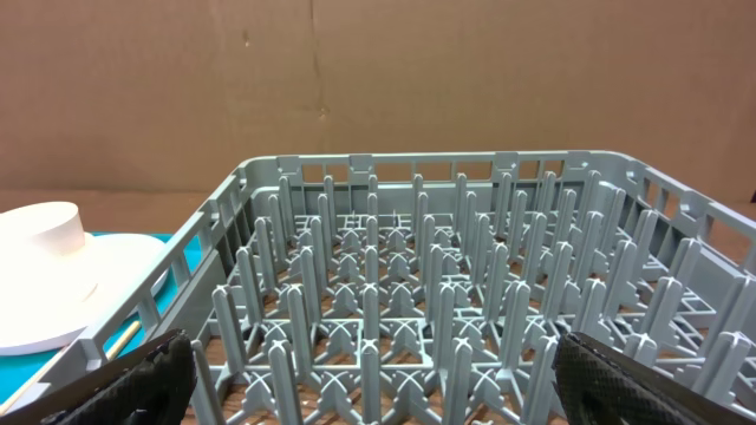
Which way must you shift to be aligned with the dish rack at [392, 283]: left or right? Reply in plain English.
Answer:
Right, as far as I can tell.
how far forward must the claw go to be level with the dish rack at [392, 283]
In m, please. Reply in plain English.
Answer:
About 0.231m along the axis.
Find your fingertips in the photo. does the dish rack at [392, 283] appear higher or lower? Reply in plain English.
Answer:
The dish rack at [392, 283] is higher in the photo.
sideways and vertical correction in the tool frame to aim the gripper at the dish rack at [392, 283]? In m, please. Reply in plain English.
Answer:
It's 0.016m to the right and 0.143m down.
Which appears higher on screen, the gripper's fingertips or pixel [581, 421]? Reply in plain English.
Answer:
In the picture, the gripper's fingertips appear higher than pixel [581, 421].
